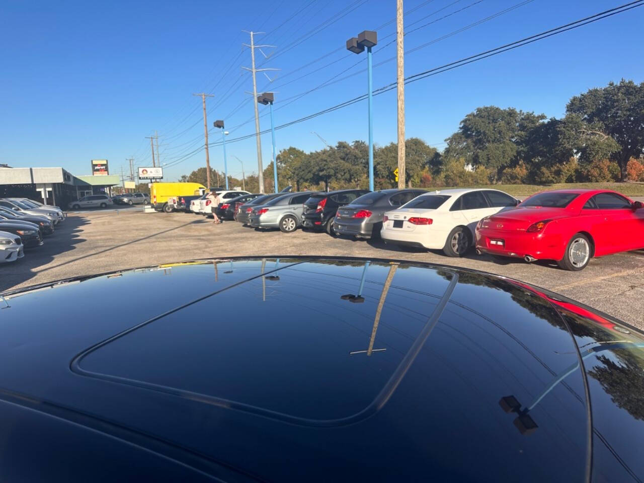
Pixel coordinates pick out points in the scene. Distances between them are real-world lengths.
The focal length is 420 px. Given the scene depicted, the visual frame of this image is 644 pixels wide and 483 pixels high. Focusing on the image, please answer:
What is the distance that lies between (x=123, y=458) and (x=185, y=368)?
0.40 metres

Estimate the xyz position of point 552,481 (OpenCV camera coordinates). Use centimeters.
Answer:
(51, 53, 94)

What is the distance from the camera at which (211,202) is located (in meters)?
25.1

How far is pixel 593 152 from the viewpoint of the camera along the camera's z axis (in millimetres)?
43906

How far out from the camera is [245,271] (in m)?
2.81

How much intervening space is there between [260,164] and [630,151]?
4054 centimetres

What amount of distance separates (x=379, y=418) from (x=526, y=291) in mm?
1692

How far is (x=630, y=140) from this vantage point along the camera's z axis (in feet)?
152

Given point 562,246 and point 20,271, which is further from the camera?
point 20,271

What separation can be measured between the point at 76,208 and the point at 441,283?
193 ft

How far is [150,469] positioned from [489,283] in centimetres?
209

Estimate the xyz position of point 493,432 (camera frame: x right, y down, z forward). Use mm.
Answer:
(436, 484, 1072)

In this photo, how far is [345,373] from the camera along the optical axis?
1326 mm

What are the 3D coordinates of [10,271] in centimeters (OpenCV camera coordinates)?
(-758, 73, 1028)

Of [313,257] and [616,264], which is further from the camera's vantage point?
[616,264]

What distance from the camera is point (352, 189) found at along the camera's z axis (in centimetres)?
1549

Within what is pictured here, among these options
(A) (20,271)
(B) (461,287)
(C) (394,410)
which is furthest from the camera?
(A) (20,271)

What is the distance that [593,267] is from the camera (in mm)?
8070

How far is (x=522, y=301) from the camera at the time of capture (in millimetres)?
2172

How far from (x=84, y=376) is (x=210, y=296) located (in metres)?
0.83

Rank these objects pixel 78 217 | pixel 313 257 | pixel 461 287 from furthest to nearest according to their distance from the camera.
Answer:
pixel 78 217 > pixel 313 257 > pixel 461 287

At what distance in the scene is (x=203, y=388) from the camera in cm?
126

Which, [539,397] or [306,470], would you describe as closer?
[306,470]
